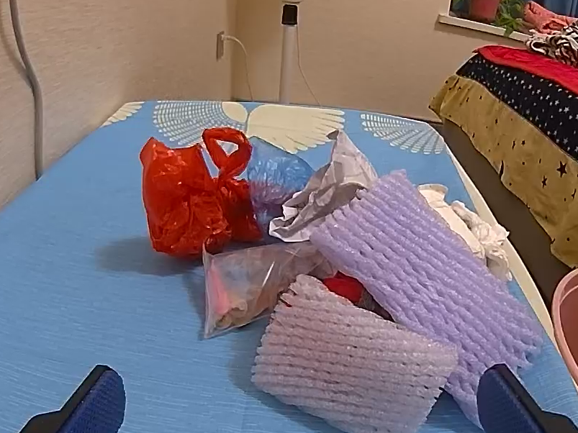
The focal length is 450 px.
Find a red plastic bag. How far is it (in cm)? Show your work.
Position in the image: (196, 211)
Endpoints: (142, 200), (247, 187)
Span in the image = √((247 - 142)² + (200 - 187)²) = 106 px
True span ≈ 7.3 cm
Depth = focal length × true span / span in the image = 450 × 7.3 / 106 = 31.0 cm
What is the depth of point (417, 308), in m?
0.215
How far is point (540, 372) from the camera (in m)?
0.232
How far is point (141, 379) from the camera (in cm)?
22.5
